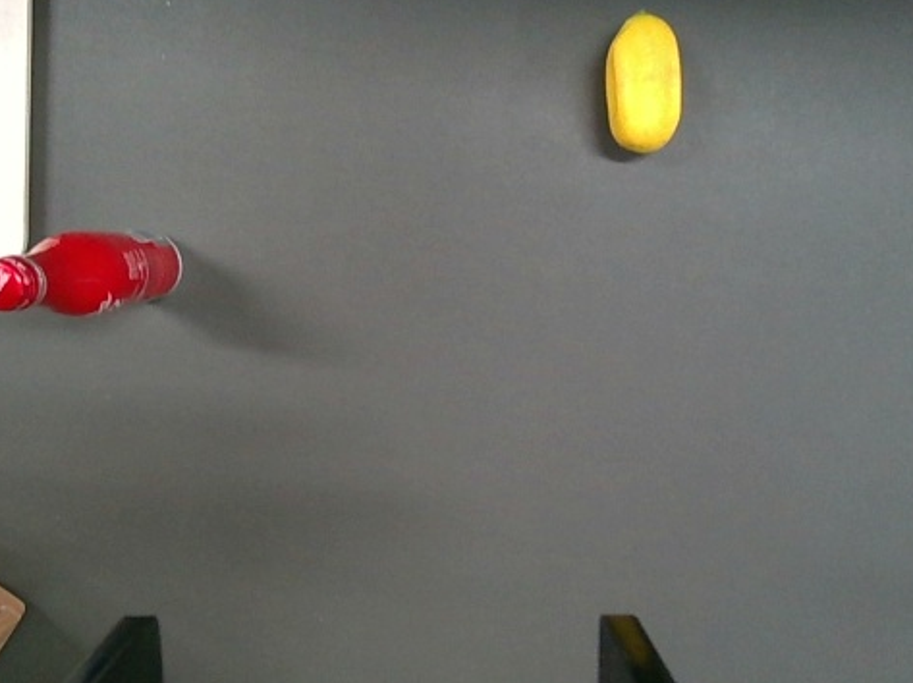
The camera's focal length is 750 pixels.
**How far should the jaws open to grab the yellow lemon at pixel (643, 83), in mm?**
About 48 mm.

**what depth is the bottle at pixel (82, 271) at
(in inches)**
About 16.8 in.

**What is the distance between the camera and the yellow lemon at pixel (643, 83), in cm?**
About 46.7 cm.

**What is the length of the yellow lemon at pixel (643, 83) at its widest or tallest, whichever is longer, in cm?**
About 8.8 cm.

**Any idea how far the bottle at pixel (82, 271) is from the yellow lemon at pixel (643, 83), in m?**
About 0.360 m.

